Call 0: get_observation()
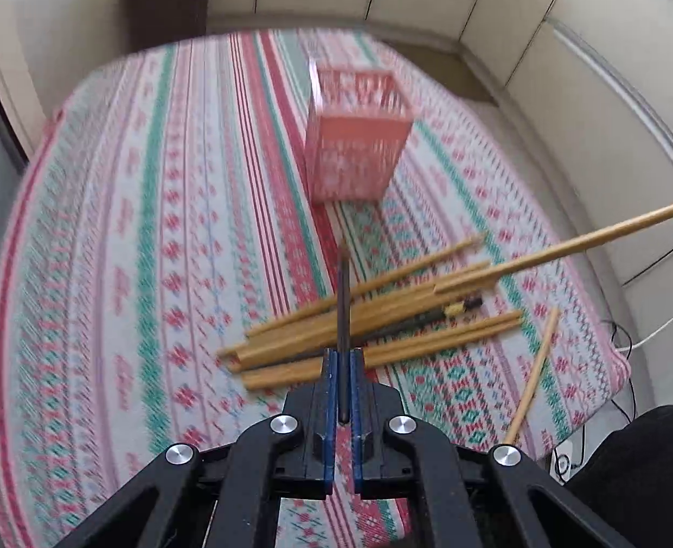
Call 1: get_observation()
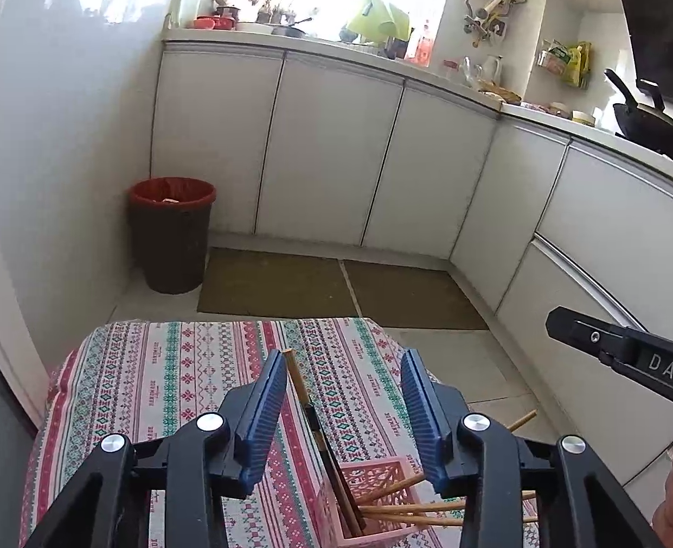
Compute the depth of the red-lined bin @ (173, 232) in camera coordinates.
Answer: around 835 millimeters
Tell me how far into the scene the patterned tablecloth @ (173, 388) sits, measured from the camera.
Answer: around 383 millimeters
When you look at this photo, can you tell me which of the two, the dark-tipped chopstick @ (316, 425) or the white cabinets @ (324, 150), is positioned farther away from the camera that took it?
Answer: the white cabinets
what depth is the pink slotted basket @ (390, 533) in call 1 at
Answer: around 202 millimeters
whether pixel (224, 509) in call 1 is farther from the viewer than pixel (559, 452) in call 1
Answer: yes
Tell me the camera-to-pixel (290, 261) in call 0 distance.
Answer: around 262 millimeters
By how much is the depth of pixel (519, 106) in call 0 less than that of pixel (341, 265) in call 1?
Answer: 449 millimeters
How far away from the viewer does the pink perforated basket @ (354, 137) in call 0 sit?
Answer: around 232 millimeters
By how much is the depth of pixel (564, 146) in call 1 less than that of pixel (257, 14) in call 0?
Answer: 139 millimeters
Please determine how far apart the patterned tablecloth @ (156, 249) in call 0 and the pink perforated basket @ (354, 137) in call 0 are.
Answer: around 180 millimeters
